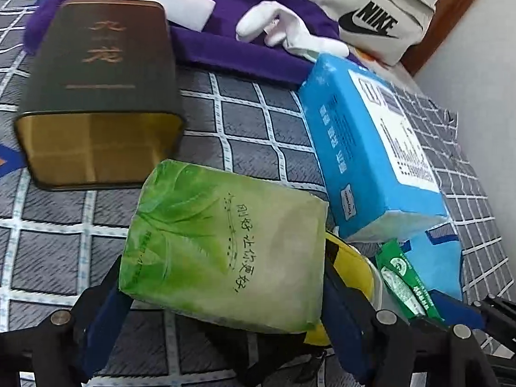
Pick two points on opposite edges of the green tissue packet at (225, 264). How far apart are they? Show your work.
Physical span: about 5.5 cm
Opposite edges: (213, 324), (245, 176)
Span in the image = sqrt((245 - 213)^2 + (324 - 176)^2) = 151 px
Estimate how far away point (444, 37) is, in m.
0.502
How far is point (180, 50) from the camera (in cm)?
21.5
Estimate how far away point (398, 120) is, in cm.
20.6
